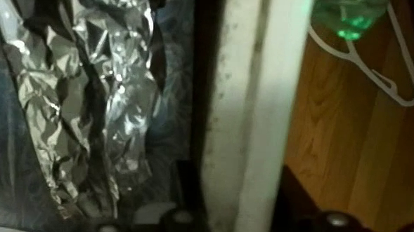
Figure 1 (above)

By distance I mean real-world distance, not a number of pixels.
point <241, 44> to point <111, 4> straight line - 0.09 m.
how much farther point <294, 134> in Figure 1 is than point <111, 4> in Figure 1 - 0.76 m.
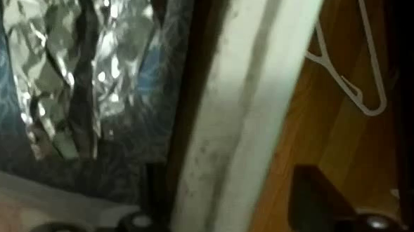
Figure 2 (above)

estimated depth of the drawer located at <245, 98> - 0.15 m.
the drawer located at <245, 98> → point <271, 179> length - 0.86 m.
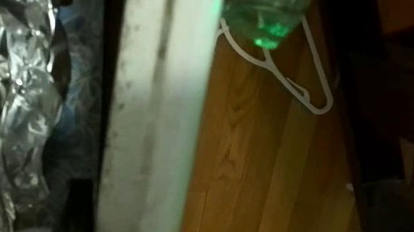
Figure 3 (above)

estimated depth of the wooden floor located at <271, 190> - 1.00 m.
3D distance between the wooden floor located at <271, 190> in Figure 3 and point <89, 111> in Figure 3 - 0.81 m.
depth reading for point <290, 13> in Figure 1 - 0.14 m.
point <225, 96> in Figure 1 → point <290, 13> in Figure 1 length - 0.03 m.
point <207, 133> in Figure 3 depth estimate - 0.95 m.
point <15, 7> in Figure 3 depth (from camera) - 0.19 m.
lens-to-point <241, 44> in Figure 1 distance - 0.15 m.
